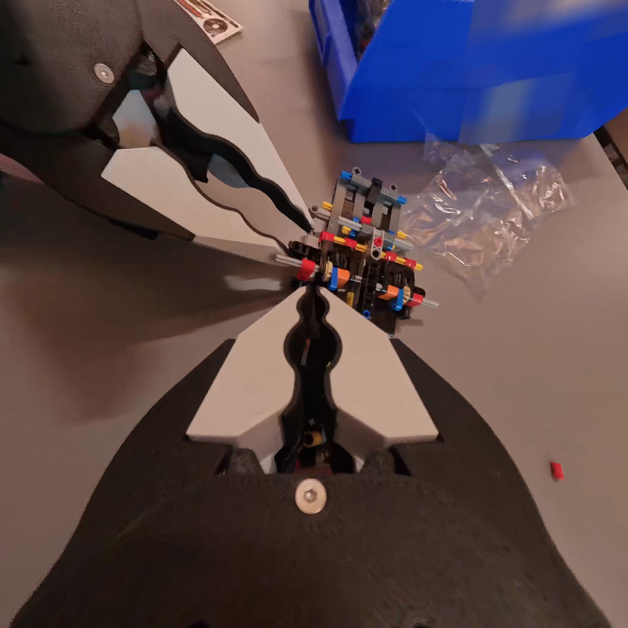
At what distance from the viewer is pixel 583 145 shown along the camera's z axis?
0.28 metres

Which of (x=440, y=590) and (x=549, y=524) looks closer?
(x=440, y=590)

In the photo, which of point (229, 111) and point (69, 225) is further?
point (69, 225)

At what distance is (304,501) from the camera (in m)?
0.05

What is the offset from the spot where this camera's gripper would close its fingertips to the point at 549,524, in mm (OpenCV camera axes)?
(156, 154, 22)

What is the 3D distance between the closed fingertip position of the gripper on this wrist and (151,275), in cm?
12.2

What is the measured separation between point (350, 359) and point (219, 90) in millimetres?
141

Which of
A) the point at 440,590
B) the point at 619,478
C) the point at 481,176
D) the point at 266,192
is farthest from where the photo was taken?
the point at 481,176

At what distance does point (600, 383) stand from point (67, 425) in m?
0.38

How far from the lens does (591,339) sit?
21.8 centimetres

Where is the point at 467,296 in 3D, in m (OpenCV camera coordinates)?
(0.125, -0.014, 0.215)

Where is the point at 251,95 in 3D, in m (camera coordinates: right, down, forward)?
(-0.058, -0.203, 0.245)

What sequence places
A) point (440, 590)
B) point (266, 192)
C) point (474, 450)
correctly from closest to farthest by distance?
1. point (440, 590)
2. point (474, 450)
3. point (266, 192)

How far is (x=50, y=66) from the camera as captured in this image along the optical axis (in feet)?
0.30

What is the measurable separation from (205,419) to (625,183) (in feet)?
1.46

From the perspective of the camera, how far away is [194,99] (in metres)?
0.12

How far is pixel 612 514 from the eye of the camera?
181 millimetres

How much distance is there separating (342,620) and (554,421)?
0.24 m

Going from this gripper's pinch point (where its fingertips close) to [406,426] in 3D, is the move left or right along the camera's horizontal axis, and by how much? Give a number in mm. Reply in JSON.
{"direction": "right", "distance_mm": 23}

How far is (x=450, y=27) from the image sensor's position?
0.16 metres

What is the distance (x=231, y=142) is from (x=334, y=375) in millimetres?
127

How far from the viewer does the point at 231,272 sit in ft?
0.64

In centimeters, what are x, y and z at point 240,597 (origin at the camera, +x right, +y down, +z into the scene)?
(-1.1, 4.1, 3.8)

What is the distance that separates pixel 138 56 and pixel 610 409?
36.2cm

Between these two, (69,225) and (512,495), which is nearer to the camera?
(512,495)

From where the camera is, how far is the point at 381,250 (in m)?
0.18

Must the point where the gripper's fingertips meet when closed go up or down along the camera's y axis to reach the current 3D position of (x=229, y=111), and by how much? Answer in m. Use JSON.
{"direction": "up", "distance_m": 0.085}
